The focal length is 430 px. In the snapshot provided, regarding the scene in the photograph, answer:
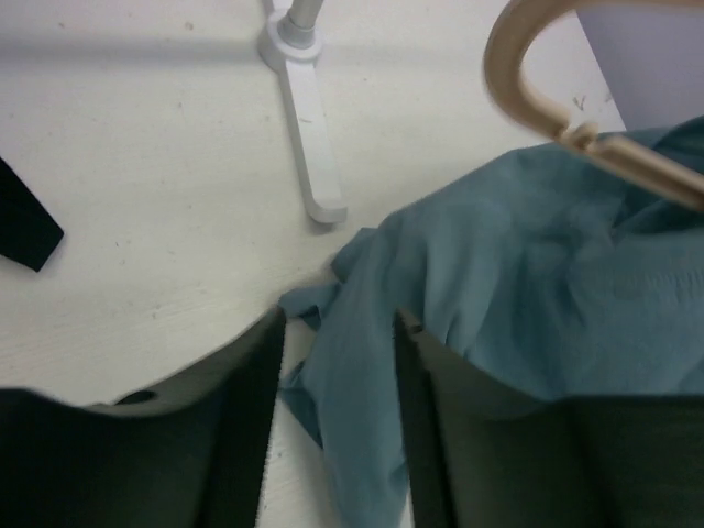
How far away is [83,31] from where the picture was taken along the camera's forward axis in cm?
34.2

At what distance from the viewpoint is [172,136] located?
35.1 centimetres

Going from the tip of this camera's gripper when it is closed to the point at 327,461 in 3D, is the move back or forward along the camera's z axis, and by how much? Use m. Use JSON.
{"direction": "forward", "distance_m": 0.159}

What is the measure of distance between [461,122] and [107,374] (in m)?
0.442

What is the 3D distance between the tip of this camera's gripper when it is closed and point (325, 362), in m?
0.166

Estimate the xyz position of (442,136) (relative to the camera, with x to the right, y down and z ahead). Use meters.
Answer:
(0.096, -0.149, 0.490)

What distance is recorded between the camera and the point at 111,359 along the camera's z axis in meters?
0.293

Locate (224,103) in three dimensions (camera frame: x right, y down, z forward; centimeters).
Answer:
(-12.0, -14.6, 38.1)

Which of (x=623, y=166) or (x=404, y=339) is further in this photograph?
(x=623, y=166)

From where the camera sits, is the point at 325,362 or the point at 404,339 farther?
the point at 325,362

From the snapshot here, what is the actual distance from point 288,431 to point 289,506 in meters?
0.053

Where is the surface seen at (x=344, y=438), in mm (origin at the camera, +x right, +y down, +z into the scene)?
(-10, 117, 292)

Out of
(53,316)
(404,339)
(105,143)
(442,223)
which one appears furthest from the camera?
(105,143)

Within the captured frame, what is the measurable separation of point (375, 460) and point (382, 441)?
0.015 meters

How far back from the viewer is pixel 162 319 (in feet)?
1.028

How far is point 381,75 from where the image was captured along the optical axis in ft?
1.553

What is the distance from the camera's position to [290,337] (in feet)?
1.149

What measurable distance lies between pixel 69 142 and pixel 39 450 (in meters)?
0.352

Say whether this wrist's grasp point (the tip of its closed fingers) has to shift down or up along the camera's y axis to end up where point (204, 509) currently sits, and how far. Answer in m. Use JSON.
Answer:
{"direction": "down", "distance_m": 0.019}

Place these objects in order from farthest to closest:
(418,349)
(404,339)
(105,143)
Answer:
(105,143) > (404,339) > (418,349)

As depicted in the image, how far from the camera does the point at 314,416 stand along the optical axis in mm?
329

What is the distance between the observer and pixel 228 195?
36.0cm

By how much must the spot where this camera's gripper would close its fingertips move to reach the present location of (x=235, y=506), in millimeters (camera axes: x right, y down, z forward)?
(-19, 28, -55)

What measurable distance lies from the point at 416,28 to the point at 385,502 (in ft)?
1.670

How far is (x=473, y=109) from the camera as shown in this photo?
1.728ft

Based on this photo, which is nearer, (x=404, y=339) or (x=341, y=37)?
(x=404, y=339)

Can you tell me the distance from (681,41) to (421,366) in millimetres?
795
